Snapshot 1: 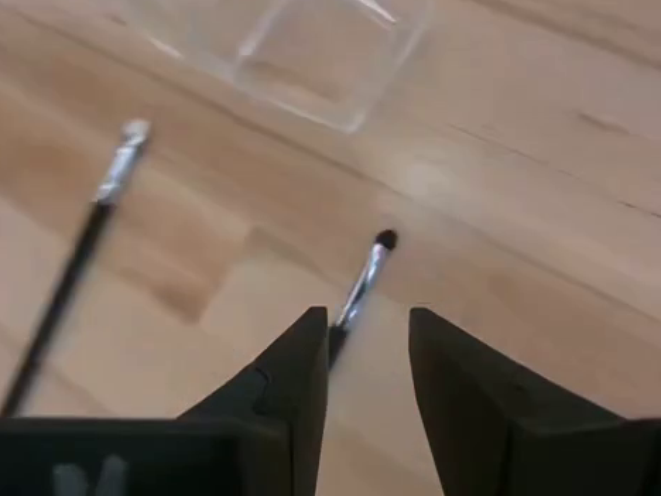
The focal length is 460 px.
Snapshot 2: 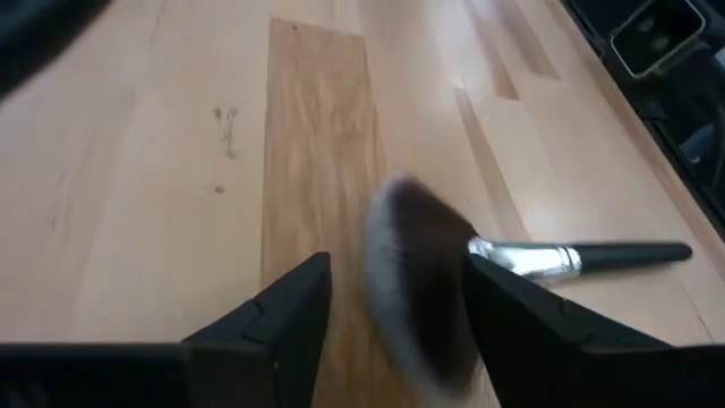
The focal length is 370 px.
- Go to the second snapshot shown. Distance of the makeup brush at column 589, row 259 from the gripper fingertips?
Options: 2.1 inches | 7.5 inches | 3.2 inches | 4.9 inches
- 3.2 inches
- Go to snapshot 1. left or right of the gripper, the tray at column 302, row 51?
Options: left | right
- left
